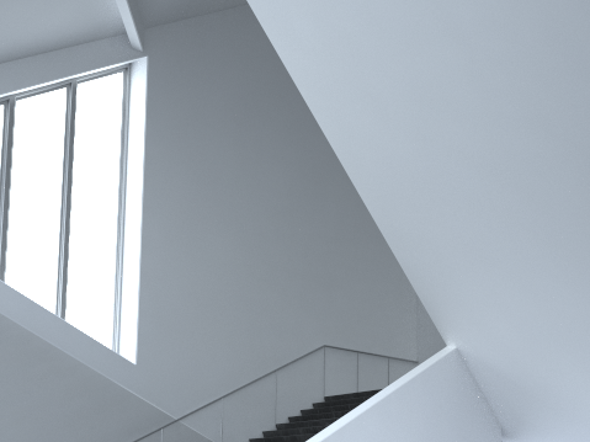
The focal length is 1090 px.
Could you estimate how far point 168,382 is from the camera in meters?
19.9

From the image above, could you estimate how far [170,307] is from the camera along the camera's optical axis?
20211 millimetres

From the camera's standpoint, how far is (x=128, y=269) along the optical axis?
2001 cm

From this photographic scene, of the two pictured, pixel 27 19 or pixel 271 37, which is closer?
pixel 271 37

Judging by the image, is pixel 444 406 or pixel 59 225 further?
pixel 59 225

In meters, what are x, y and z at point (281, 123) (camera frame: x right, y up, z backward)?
(-0.30, 2.05, -23.44)

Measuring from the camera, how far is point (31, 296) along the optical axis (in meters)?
18.7

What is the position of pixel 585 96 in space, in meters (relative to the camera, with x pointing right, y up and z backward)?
(2.69, 1.14, -10.41)

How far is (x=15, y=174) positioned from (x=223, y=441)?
6.37m

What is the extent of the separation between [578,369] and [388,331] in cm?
1080

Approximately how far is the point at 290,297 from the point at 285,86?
4551mm

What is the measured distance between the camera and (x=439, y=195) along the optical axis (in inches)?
536

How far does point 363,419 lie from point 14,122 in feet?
28.6

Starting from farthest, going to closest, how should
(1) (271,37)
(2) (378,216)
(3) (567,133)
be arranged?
(2) (378,216) > (1) (271,37) > (3) (567,133)

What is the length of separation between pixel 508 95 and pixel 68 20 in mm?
9784

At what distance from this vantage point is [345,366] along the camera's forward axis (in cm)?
2373

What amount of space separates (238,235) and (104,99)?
148 inches

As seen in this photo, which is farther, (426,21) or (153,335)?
(153,335)

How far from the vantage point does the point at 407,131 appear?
13.1 metres

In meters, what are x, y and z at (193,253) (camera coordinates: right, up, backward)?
(-1.94, -0.62, -20.90)

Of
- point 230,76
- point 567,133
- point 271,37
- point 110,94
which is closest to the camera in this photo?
point 567,133

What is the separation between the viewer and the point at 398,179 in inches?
553

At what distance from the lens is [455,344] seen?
652 inches
